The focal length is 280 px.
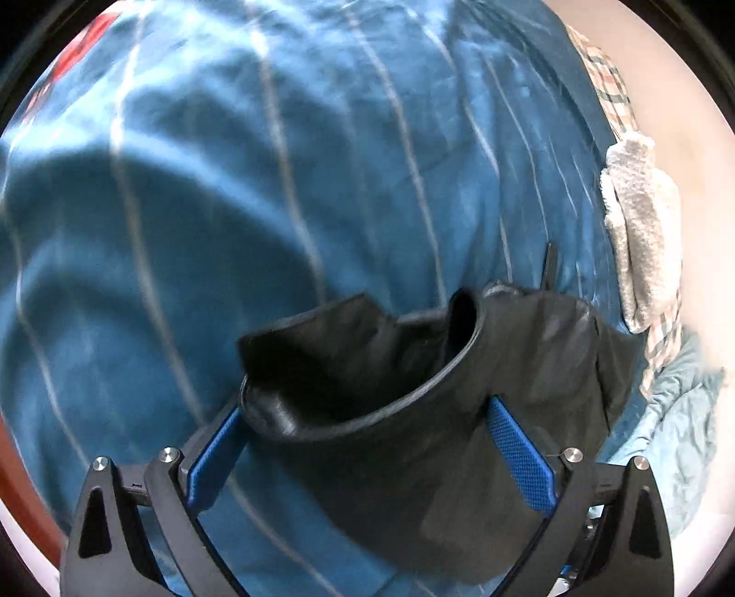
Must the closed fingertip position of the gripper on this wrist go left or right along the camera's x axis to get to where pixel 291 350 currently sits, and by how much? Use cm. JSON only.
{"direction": "left", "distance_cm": 3.0}

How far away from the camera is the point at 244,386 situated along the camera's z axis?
9.8cm

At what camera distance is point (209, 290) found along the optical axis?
0.305 ft

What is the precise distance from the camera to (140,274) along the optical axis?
0.079m

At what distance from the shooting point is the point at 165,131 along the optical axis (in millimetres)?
73

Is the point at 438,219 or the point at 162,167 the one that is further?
the point at 438,219

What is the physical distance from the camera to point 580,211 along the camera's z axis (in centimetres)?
23.8

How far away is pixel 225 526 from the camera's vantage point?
100 millimetres

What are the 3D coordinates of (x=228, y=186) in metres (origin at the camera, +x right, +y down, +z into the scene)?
(-0.054, -0.049, 0.091)

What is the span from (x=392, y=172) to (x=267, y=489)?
0.164 m

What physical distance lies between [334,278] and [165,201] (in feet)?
0.254

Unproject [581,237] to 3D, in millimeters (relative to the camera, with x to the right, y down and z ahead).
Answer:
(229, -83, 238)

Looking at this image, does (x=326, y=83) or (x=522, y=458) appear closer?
(x=522, y=458)

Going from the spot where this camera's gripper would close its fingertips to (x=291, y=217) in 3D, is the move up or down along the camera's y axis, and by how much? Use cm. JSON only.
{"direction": "up", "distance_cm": 7.2}

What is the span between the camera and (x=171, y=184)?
0.079 meters

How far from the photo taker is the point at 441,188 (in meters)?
0.139

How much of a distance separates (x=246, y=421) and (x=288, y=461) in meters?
0.034

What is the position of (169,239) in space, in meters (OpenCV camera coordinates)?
(-0.075, -0.027, 0.083)

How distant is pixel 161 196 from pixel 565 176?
33.4cm

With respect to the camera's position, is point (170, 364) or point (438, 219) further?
point (438, 219)

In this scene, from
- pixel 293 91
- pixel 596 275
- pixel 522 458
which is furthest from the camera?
pixel 596 275

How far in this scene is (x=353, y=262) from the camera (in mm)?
119

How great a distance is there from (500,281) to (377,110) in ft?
0.408

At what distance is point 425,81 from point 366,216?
108 mm

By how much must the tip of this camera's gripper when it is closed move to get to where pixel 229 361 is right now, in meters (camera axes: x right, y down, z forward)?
(-0.055, -0.016, -0.031)

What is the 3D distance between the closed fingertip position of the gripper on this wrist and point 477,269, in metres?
0.091

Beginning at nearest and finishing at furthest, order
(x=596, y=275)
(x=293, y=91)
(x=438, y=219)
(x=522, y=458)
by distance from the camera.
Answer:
(x=522, y=458) < (x=293, y=91) < (x=438, y=219) < (x=596, y=275)
